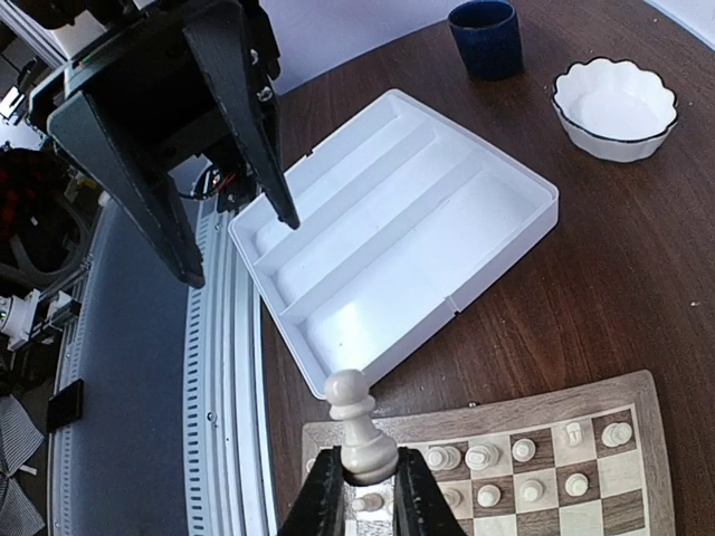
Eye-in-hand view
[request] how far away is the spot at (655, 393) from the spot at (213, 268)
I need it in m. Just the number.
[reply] 0.511
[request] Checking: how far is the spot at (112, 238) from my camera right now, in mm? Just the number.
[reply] 704
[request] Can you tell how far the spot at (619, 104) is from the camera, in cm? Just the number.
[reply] 33.5
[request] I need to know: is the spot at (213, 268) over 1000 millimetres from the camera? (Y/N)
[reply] N
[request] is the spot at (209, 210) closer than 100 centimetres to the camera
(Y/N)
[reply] Y
